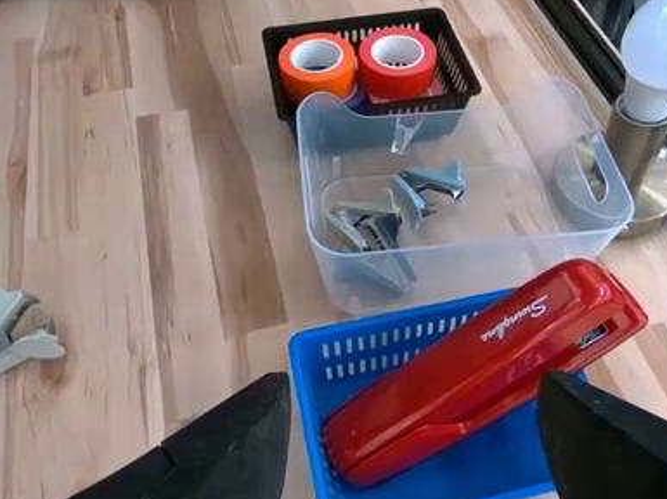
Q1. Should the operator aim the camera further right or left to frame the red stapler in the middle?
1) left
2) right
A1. 2) right

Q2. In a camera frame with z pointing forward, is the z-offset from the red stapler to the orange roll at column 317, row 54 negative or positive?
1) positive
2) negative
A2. 1) positive

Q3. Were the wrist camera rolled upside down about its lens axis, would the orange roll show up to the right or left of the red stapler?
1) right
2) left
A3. 1) right

